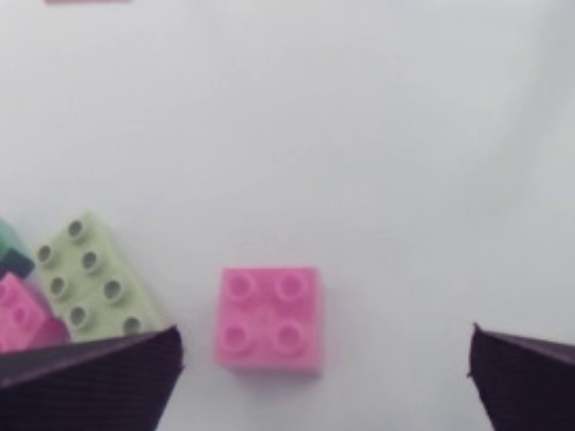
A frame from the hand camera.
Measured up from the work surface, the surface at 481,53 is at 0.0 in.
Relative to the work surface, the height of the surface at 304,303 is 0.8 in.
